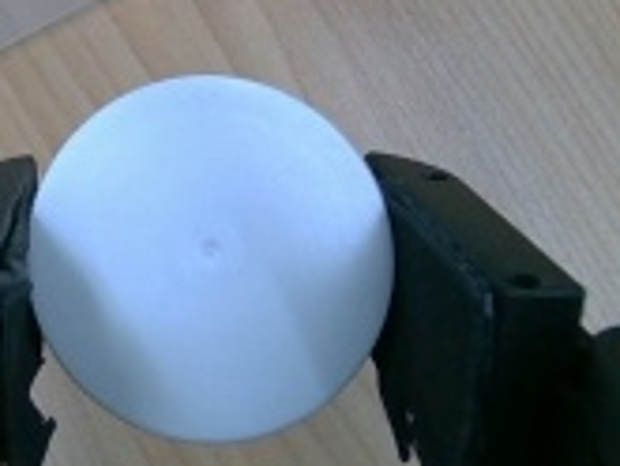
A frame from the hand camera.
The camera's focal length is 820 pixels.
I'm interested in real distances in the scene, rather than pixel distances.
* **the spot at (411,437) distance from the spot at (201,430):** 0.9 inches
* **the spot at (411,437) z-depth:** 3.6 inches
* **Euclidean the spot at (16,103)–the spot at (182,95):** 4.1 inches
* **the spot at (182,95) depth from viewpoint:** 3.5 inches
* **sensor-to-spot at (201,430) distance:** 3.4 inches
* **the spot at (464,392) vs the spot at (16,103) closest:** the spot at (464,392)
